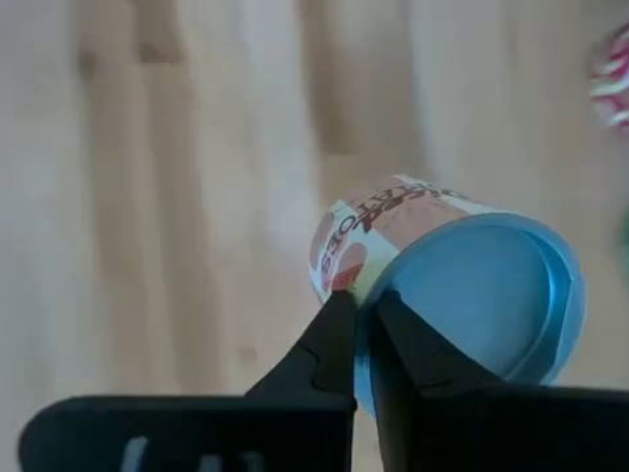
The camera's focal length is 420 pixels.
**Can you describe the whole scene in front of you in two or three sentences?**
I am looking down at a light wooden surface made of planks in varying shades. A can with a white, red and pink label and a blue end is tilted between my black gripper fingers. At the right edge, a red-and-white patterned object and a sliver of something green are only partly in view.

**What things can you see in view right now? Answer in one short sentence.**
I can see a can with a tomato-themed label and a blue end, part of a red-and-white patterned object, a bit of something green, a wooden surface and my black gripper.

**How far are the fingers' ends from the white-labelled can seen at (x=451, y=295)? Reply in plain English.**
The gap is 1.2 inches.

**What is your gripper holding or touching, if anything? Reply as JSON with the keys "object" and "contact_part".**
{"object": "can with a tomato-themed label", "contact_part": "rim"}

